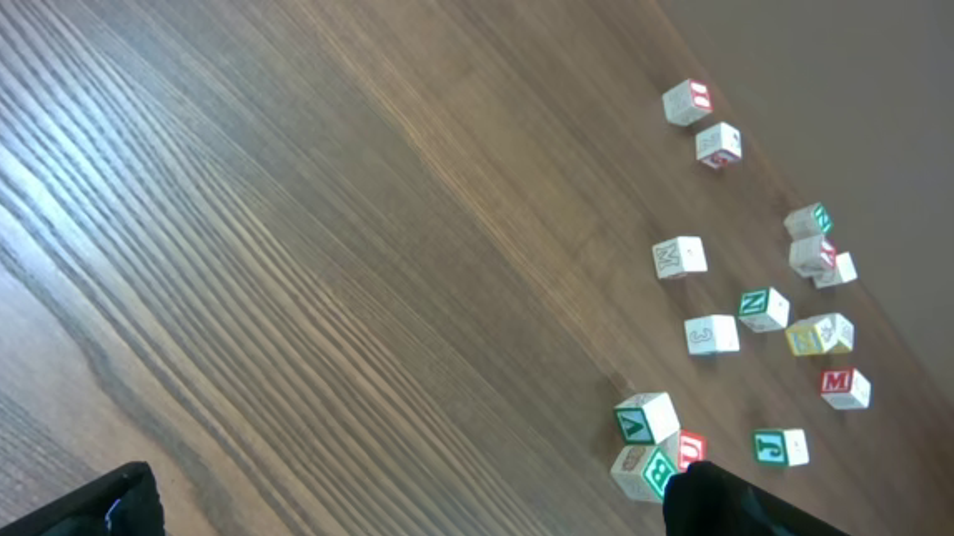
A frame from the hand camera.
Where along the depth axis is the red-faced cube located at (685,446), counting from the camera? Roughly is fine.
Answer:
~398 mm.
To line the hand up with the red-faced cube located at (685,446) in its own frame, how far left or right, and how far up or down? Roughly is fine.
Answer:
194 mm to the right / 200 mm down.
